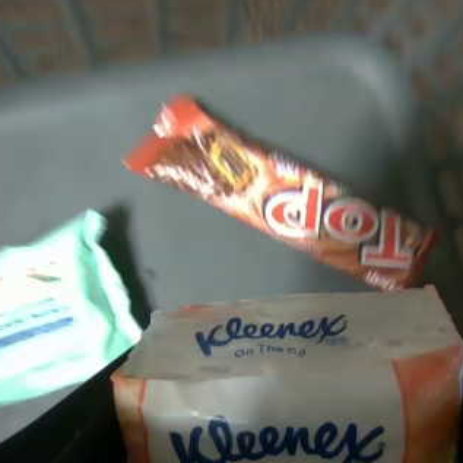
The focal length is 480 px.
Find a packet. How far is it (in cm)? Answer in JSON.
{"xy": [298, 377], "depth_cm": 6.9}
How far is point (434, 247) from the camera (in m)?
0.29
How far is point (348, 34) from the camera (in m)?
0.29
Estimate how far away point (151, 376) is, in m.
0.07
